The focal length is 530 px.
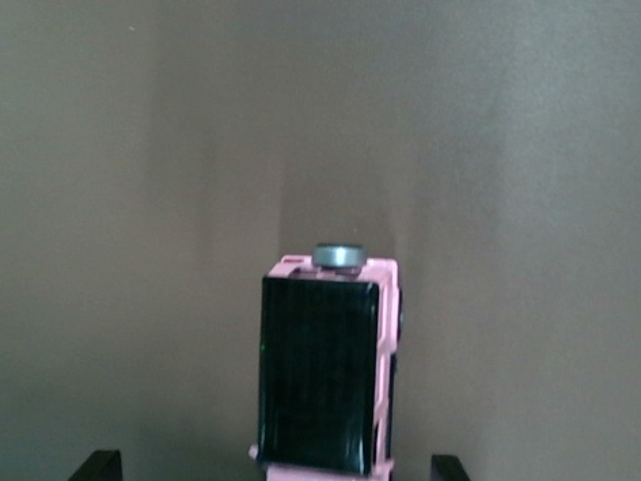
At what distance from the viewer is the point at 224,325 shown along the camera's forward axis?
0.793 feet

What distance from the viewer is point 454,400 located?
0.727 feet

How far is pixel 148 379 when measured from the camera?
24.9 cm

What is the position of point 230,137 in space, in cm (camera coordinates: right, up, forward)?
(-4.1, 4.6, 24.1)

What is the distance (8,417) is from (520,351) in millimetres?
254

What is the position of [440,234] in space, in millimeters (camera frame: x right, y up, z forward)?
(51, 2, 223)

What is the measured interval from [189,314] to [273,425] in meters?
0.079

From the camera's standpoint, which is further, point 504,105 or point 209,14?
point 209,14

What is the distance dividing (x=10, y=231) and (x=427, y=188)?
207 mm

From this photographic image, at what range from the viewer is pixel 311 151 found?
23.4 cm

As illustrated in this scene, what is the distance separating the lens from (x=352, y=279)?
185 millimetres

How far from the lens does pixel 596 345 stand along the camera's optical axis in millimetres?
211

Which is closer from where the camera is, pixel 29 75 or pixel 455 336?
pixel 455 336

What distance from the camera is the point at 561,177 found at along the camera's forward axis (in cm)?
21.4

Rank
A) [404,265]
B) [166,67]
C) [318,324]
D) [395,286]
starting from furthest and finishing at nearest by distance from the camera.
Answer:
[166,67] → [404,265] → [395,286] → [318,324]

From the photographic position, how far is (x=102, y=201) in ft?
0.834

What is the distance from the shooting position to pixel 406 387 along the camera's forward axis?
225 mm

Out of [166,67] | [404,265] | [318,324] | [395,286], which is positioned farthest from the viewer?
[166,67]

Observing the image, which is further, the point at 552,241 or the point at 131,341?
the point at 131,341

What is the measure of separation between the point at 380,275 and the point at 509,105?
9.0 centimetres

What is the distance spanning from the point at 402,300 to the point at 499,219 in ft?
0.172

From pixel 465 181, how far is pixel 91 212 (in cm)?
17.5

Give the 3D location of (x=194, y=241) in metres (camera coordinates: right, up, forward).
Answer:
(-0.059, 0.000, 0.245)
